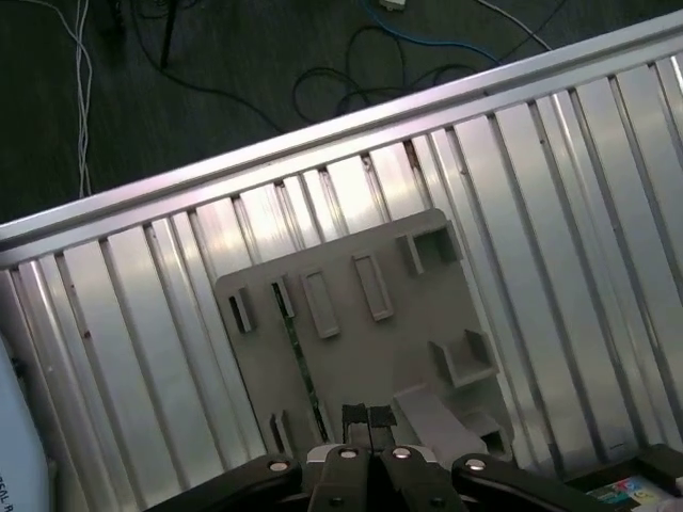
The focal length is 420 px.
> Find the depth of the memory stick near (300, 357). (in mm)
approximately 357 mm
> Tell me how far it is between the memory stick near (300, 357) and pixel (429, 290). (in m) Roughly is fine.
approximately 0.12 m
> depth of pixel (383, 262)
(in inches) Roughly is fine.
approximately 14 in
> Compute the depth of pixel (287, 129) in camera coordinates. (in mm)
approximately 1200 mm
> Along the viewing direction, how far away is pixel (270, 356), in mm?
approximately 359 mm
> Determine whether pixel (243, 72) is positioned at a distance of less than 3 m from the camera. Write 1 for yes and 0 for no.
1
